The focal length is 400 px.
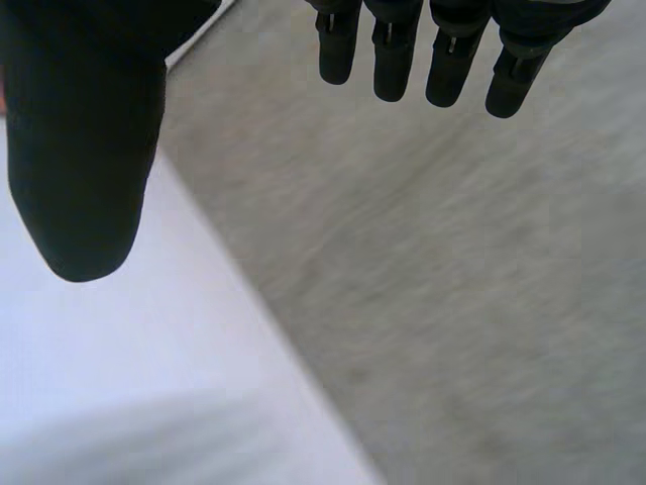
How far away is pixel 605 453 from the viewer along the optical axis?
0.493 metres

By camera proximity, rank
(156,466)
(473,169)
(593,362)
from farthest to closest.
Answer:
(473,169)
(593,362)
(156,466)

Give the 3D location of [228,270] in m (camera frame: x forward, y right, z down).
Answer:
(0.697, -0.159, 0.054)

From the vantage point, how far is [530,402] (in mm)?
533

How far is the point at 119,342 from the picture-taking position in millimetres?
353

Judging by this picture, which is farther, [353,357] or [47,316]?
[353,357]

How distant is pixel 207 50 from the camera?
35.27 inches

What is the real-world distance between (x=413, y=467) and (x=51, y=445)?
19.07 inches

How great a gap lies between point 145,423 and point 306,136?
0.566 metres

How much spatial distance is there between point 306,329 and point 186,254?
0.232m

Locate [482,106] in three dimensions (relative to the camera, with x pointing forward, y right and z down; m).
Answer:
(0.642, 0.266, -0.215)

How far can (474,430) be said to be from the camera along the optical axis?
549 millimetres

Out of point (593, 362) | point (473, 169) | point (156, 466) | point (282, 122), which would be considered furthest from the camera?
point (282, 122)

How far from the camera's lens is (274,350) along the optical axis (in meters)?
0.610

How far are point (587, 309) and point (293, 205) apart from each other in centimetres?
48.2

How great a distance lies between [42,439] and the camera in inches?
9.54

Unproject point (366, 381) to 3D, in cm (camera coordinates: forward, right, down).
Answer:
(61.6, 7.4, 22.0)

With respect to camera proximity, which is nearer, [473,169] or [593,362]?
[593,362]

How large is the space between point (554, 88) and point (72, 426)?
725 mm

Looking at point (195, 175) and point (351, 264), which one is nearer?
point (351, 264)

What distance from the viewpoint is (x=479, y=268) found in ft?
1.944

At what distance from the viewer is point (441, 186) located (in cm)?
63.9

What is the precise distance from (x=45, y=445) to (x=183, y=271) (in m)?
0.321
